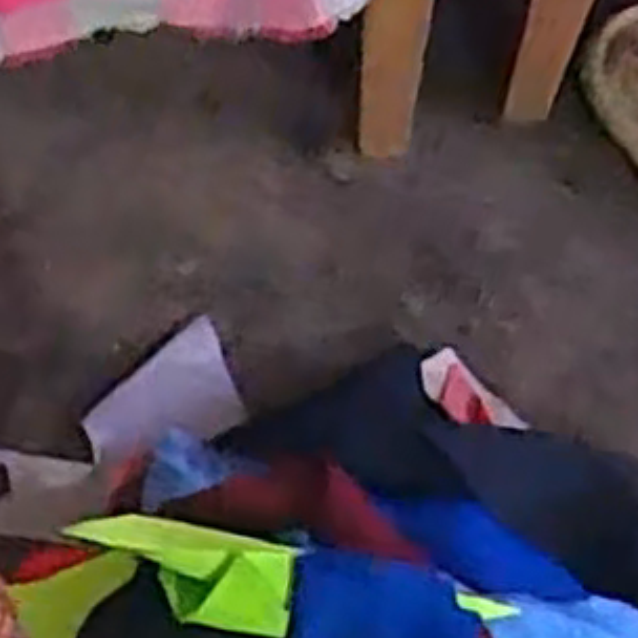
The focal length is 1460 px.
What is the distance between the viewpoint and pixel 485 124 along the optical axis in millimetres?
973

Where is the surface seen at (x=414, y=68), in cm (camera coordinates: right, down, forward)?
(5.9, -15.5, 90.7)

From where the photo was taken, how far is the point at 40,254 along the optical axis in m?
0.905

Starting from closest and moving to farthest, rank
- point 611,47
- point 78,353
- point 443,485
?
point 443,485
point 78,353
point 611,47

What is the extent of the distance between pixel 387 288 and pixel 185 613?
33.5 cm

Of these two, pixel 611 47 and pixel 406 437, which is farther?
pixel 611 47

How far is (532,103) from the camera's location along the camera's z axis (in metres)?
0.970

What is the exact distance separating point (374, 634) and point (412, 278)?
0.359m

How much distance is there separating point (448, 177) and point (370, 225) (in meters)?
0.059

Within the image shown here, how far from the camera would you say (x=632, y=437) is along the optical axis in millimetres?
844

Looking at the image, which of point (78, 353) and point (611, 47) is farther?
point (611, 47)

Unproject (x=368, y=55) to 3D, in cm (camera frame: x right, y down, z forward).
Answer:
(3.0, -16.3, 90.8)

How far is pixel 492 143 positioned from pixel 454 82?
0.047 metres

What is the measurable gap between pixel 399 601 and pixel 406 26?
1.362 feet

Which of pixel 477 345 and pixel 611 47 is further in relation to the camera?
pixel 611 47

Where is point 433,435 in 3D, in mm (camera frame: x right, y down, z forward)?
(61, 62, 786)

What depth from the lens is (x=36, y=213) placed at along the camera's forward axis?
914 millimetres

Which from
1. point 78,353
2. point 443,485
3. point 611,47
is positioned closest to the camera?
point 443,485

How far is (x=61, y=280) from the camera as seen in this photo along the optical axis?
2.970 ft

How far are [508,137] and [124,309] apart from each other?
277mm

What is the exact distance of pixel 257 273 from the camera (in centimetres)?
90.6

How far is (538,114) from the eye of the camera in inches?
38.43

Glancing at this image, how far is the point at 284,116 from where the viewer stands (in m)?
0.940
